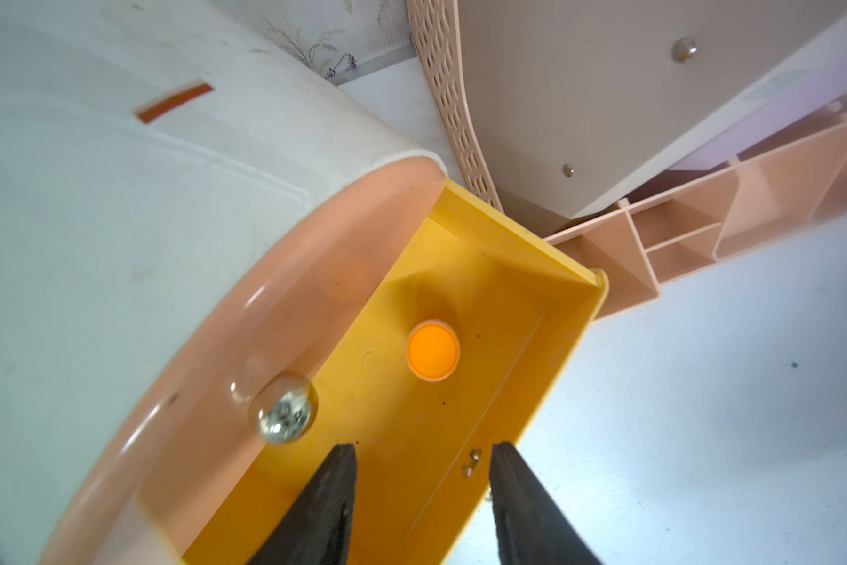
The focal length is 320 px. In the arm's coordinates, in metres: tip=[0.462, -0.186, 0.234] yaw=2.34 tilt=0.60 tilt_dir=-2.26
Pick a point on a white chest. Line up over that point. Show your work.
White chest: pixel (125, 195)
Where the gripper would land: (438, 381)
Error right in the picture ≈ -0.079 m
Error up in the picture ≈ 0.069 m
Picture right, in the arm's axes = (cos(yaw), sin(yaw)) = (cos(2.34), sin(2.34)) = (-0.696, 0.718)
Picture up, in the arm's axes = (-sin(yaw), cos(yaw)) = (-0.718, -0.696)
Move = error right × picture right + error up × picture up = -0.079 × (-0.696, 0.718) + 0.069 × (-0.718, -0.696) = (0.005, -0.105) m
Target = tip + move = (0.462, -0.186) + (0.005, -0.105) = (0.467, -0.291) m
Length of the move = √(0.005² + (-0.105)²) = 0.105 m
Lined up before the move (within 0.02 m)? 0.105 ≥ 0.02, so no
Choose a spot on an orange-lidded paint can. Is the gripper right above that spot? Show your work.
Orange-lidded paint can: pixel (433, 351)
Where the gripper would land: (438, 381)
Error right in the picture ≈ -0.002 m
Error up in the picture ≈ 0.022 m
Picture right, in the arm's axes = (cos(yaw), sin(yaw)) = (cos(2.34), sin(2.34)) = (-0.696, 0.718)
Picture up, in the arm's axes = (-sin(yaw), cos(yaw)) = (-0.718, -0.696)
Move = error right × picture right + error up × picture up = -0.002 × (-0.696, 0.718) + 0.022 × (-0.718, -0.696) = (-0.014, -0.017) m
Target = tip + move = (0.462, -0.186) + (-0.014, -0.017) = (0.448, -0.203) m
Length of the move = √((-0.014)² + (-0.017)²) = 0.022 m
Lined up (within 0.02 m)? 0.022 ≥ 0.02, so no
